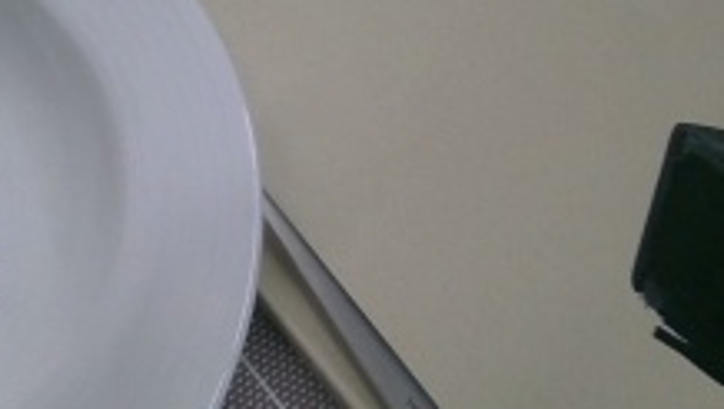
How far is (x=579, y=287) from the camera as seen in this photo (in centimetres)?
21.8

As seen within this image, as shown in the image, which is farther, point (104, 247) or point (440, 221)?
point (440, 221)

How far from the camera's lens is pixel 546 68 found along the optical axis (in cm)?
25.1

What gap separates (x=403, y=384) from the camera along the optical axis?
7.30 inches

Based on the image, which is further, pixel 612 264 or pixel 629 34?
pixel 629 34

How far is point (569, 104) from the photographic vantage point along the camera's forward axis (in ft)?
0.811

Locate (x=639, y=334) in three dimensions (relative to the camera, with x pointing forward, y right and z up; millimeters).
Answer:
(218, 76, -36)

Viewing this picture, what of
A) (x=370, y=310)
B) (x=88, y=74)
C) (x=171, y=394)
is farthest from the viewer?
(x=370, y=310)

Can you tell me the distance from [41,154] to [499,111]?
0.456 ft

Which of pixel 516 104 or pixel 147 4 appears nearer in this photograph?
pixel 147 4

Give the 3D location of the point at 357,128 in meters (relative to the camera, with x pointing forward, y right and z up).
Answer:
(0.215, -0.002, 0.022)

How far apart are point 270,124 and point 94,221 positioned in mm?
62

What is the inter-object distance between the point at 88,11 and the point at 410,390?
126mm

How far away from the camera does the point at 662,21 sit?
27.9cm

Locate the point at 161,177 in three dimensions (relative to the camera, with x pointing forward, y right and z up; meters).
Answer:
(0.163, -0.047, 0.006)

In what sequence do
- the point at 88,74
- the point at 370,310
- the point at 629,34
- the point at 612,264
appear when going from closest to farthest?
the point at 88,74
the point at 370,310
the point at 612,264
the point at 629,34

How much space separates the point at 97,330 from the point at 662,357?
15.6 centimetres

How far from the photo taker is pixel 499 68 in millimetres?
244

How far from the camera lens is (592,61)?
0.850 ft

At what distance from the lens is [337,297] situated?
189 mm

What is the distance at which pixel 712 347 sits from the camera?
0.086 m

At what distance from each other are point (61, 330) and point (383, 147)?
10.6 centimetres

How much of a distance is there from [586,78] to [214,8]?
12.5 cm
